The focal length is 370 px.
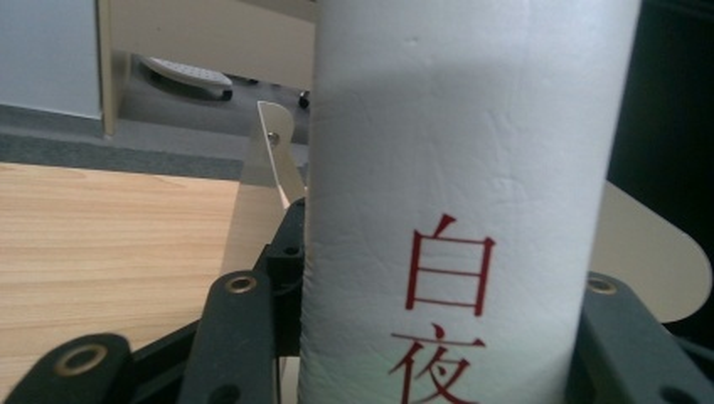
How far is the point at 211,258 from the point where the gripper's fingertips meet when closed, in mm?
250

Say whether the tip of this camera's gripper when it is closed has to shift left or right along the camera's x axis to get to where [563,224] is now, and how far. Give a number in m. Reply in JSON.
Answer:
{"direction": "right", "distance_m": 0.022}

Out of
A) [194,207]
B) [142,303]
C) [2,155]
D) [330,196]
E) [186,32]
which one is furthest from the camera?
[186,32]

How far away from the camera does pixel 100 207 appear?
31.5 cm

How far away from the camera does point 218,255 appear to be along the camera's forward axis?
0.323 meters

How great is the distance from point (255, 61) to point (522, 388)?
4.642 ft

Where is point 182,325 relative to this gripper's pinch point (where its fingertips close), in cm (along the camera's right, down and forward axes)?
(-13.5, 8.2, 14.8)

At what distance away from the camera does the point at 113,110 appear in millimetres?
1258

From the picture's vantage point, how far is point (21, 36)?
1023 mm

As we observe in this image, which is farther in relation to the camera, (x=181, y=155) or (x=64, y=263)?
(x=181, y=155)

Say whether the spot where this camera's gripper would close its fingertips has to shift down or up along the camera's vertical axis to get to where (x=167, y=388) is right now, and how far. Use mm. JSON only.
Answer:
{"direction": "down", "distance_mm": 24}

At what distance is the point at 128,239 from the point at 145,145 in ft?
3.722

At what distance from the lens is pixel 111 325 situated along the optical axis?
0.243 metres

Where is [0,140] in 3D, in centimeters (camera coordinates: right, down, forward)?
(-102.8, -17.8, 104.9)

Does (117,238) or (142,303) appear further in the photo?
(117,238)

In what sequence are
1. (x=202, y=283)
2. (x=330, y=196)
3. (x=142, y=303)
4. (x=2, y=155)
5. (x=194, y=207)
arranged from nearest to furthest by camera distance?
(x=330, y=196) → (x=142, y=303) → (x=202, y=283) → (x=194, y=207) → (x=2, y=155)

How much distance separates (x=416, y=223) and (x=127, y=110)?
165.6cm

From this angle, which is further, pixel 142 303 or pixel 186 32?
pixel 186 32

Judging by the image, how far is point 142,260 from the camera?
29.1 centimetres

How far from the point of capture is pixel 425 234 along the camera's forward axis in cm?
5.6

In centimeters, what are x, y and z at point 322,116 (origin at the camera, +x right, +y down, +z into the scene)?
(-0.6, -1.4, 5.9)

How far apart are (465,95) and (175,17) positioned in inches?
54.06

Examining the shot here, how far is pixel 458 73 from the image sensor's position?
51 mm

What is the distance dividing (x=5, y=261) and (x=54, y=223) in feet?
0.145

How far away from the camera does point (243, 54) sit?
4.212 ft

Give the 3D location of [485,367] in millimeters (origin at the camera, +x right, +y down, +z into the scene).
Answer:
(21, 27, 60)

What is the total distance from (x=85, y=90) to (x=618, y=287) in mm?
1486
